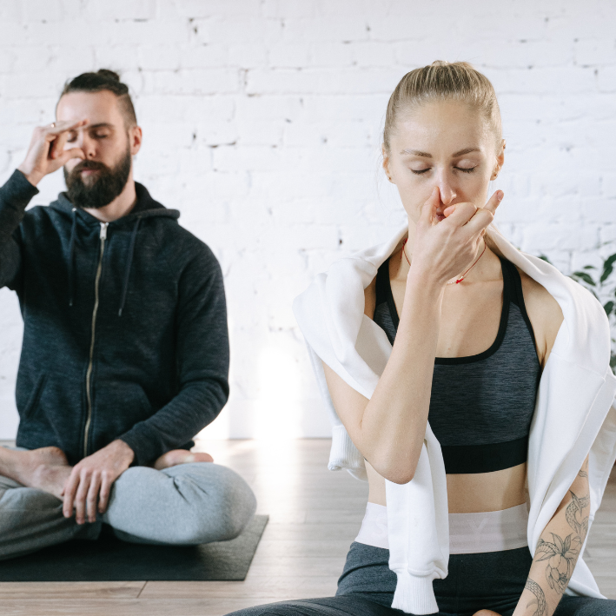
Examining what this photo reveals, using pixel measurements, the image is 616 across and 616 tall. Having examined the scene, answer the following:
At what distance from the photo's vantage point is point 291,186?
3.14 meters

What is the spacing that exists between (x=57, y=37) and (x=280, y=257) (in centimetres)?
127

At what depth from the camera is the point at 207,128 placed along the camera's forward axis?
123 inches

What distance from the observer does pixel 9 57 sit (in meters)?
3.10

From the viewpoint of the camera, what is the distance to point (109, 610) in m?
1.54

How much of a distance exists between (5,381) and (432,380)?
2558mm

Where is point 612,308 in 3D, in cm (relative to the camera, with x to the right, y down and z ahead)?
(106, 0, 267)

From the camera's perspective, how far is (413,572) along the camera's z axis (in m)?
1.04

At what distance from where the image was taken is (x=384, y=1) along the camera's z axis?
307 cm

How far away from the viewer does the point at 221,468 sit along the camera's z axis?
1.96 metres

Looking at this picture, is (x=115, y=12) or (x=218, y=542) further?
(x=115, y=12)

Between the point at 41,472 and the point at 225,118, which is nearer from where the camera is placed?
the point at 41,472

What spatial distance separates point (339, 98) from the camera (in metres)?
3.10

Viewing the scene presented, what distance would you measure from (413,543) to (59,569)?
104 centimetres

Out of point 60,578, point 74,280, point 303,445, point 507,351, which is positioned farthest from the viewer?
point 303,445

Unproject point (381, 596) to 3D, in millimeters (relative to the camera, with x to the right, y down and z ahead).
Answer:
(108, 422, 1133)

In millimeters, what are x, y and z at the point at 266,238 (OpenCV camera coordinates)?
(-173, -289, 3168)

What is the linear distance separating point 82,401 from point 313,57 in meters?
1.80

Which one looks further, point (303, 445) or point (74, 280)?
point (303, 445)

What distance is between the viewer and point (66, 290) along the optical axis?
2.02 meters

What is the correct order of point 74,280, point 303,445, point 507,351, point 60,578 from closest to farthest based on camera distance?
point 507,351 → point 60,578 → point 74,280 → point 303,445

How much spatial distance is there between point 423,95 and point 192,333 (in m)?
1.14

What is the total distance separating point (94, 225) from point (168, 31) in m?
1.35
